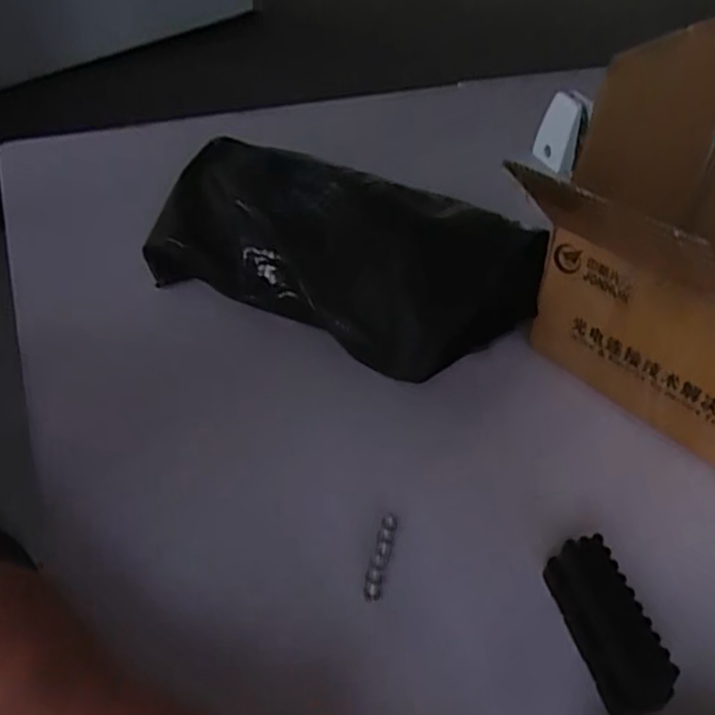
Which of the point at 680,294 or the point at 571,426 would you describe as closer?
the point at 680,294

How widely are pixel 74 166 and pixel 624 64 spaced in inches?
18.74

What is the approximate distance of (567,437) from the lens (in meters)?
0.40

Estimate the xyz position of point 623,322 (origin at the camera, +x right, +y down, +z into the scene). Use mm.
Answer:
(144, -19, 384)

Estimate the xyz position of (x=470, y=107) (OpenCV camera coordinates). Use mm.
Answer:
(128, -285, 806)

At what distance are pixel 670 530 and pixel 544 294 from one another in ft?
0.48

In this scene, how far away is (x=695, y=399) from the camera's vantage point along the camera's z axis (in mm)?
372

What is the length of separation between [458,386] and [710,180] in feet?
0.80

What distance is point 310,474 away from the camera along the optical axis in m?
0.39

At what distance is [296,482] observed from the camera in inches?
15.44

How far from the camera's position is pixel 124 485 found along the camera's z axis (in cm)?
38.8

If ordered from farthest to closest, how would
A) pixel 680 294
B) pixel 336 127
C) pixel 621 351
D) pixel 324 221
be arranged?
pixel 336 127
pixel 324 221
pixel 621 351
pixel 680 294

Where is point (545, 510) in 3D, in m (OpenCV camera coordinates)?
(0.100, 0.082, 0.377)

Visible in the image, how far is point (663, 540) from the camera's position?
37.3 centimetres

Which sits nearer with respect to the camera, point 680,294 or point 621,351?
point 680,294

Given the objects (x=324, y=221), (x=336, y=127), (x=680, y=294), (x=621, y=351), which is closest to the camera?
(x=680, y=294)

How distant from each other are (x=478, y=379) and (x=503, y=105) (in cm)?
53.3

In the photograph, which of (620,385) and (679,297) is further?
(620,385)

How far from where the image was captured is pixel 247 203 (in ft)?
1.48

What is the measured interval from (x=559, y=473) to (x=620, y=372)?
0.222ft

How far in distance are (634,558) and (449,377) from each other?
138 mm

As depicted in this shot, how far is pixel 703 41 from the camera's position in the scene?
386 mm

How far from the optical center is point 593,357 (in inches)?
16.14
